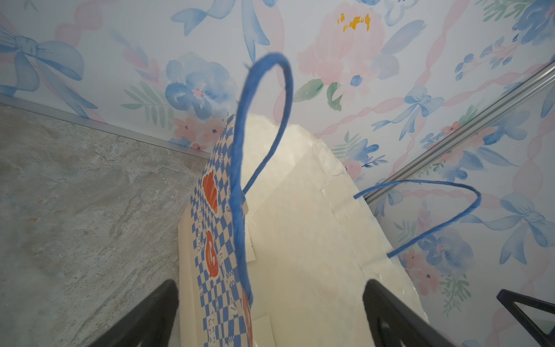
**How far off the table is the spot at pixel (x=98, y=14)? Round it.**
0.19 m

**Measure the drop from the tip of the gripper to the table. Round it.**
0.30 m

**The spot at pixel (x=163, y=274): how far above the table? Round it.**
0.00 m

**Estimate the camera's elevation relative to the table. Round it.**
0.39 m

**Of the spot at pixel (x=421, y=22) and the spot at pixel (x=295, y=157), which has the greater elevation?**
the spot at pixel (x=421, y=22)

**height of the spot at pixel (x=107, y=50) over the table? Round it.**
0.14 m

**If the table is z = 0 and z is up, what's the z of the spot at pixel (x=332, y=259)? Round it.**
0.19 m

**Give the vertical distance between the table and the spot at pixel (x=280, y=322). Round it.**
0.04 m

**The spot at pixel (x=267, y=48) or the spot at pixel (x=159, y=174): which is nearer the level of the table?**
the spot at pixel (x=159, y=174)

